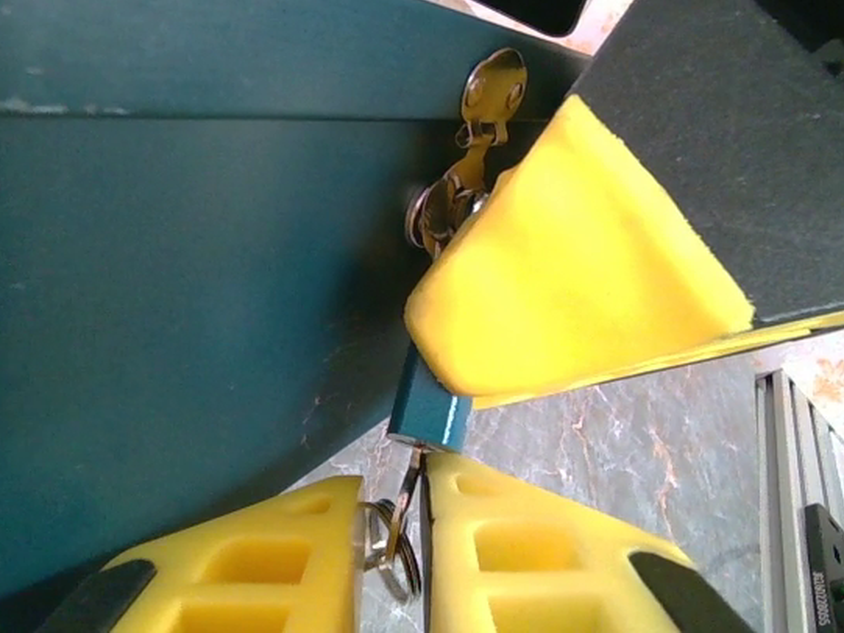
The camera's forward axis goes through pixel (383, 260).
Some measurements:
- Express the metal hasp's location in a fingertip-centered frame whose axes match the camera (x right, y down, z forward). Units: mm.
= (13, -53, 1)
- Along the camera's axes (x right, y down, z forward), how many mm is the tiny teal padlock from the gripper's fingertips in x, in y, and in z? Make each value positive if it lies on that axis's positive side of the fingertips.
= (5, -14, -11)
